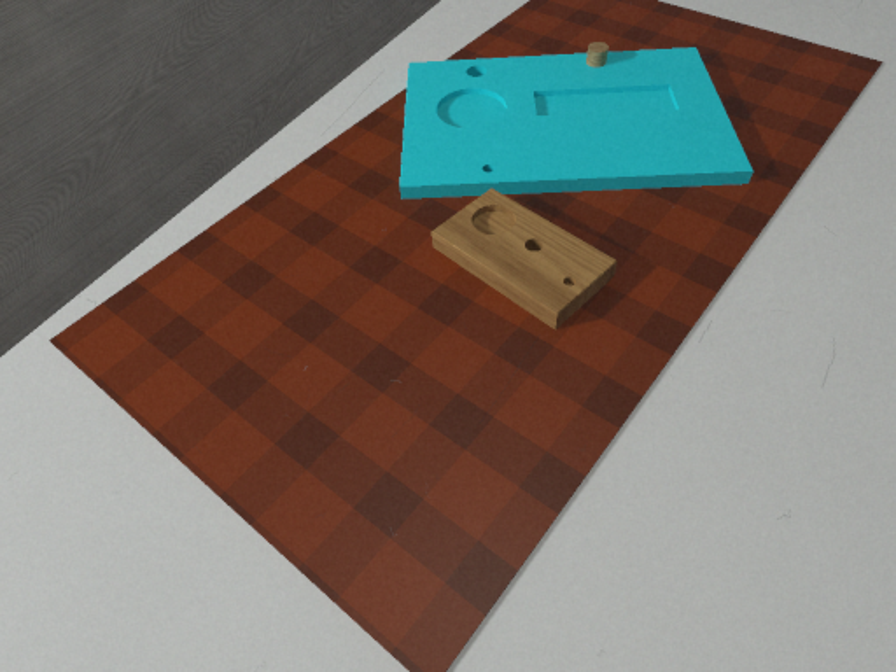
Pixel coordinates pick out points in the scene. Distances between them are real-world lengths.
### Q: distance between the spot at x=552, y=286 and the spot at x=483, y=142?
11.2 cm.

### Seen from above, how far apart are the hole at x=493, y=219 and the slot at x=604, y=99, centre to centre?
12.1 cm.

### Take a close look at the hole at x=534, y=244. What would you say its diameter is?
0.9 cm.

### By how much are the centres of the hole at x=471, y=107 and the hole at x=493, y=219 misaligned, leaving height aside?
9.9 cm.

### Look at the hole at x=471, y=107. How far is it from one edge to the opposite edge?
4.1 cm.

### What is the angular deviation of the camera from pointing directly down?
38 degrees.

